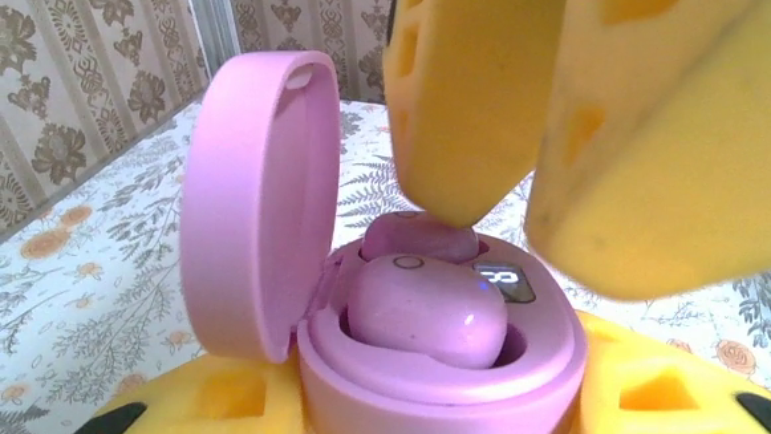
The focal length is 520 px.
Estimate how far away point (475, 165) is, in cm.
8.9
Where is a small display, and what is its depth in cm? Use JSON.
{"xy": [511, 280], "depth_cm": 8.1}
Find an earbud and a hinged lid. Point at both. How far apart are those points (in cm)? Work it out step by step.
Earbud: pixel (431, 307), depth ~ 6.2 cm
Hinged lid: pixel (260, 183), depth ~ 5.1 cm
Difference across the image ~ 2.3 cm
Depth difference = 6.2 - 5.1 = 1.1 cm
Total distance = sqrt(difference across the image**2 + depth difference**2) = sqrt(2.3**2 + 1.1**2) = 2.5 cm
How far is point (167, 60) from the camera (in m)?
0.720
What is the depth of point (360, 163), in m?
0.594
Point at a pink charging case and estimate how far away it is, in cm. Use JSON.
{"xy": [482, 417], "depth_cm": 5.3}
